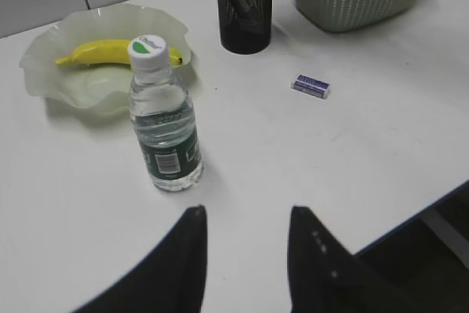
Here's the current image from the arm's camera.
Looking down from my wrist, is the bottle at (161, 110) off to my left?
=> yes
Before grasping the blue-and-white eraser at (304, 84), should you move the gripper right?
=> yes
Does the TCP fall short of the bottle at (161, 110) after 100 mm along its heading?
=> yes
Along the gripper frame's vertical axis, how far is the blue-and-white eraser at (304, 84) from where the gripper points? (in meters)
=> down 0.054 m
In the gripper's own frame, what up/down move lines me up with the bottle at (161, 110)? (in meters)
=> down 0.028 m
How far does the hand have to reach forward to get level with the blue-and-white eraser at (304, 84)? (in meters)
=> 0.400 m
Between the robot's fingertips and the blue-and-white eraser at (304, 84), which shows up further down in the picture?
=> the robot's fingertips
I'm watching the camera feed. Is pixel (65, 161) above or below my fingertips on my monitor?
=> above
